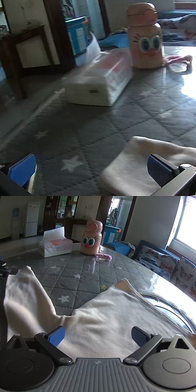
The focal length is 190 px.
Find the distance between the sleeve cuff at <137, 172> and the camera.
0.169 m.
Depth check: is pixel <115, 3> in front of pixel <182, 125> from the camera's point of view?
No.
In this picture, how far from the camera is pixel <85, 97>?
0.309 m.
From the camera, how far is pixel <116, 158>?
0.195 m.
